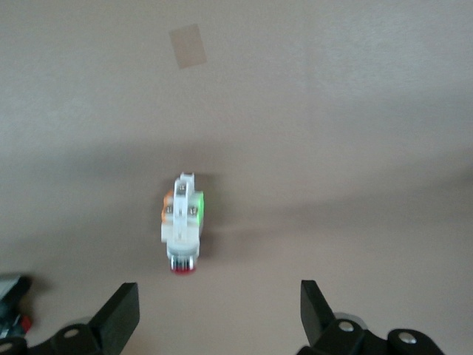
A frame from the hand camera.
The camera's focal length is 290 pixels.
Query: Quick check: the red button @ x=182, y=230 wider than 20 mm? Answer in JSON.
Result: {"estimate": true}
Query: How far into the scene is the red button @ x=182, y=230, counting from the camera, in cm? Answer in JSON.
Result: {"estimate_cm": 22.3}
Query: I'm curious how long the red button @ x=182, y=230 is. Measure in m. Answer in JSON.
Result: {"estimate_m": 0.080}
